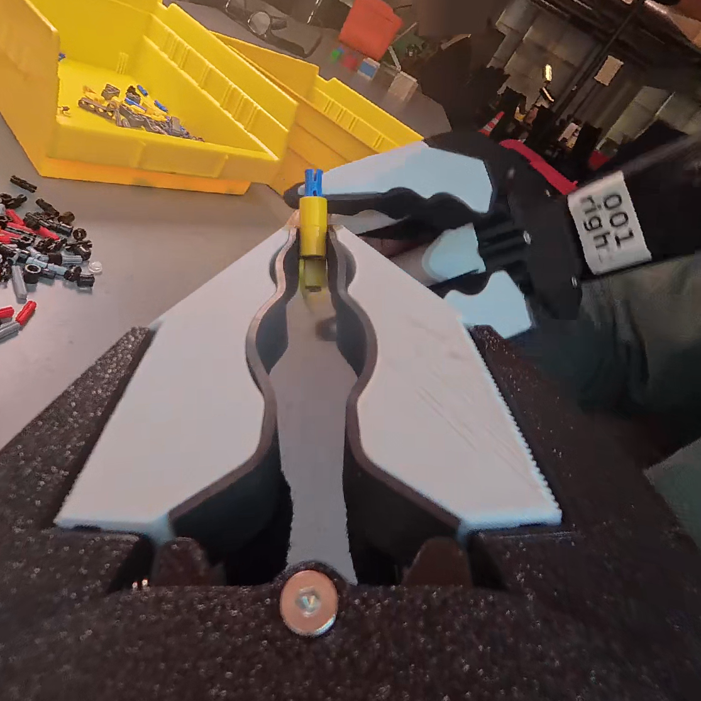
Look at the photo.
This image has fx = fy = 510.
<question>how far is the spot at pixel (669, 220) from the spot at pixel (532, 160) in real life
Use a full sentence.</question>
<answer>In the real scene, the spot at pixel (532, 160) and the spot at pixel (669, 220) are separated by 264.1 centimeters, point to point.</answer>
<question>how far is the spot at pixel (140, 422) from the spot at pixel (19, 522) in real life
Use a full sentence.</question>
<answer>In the real scene, the spot at pixel (19, 522) and the spot at pixel (140, 422) are separated by 1.9 centimeters, point to point.</answer>
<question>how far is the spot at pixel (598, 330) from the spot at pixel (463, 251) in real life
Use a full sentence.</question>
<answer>In the real scene, the spot at pixel (463, 251) and the spot at pixel (598, 330) are separated by 22.4 centimeters, point to point.</answer>
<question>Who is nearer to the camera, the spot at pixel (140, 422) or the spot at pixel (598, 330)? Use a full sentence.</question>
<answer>Checking the spot at pixel (140, 422) against the spot at pixel (598, 330), the one with less depth is the spot at pixel (140, 422).</answer>
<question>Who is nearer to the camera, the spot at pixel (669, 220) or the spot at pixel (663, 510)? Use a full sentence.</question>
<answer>Between the spot at pixel (663, 510) and the spot at pixel (669, 220), the nearer to the camera turns out to be the spot at pixel (663, 510).</answer>
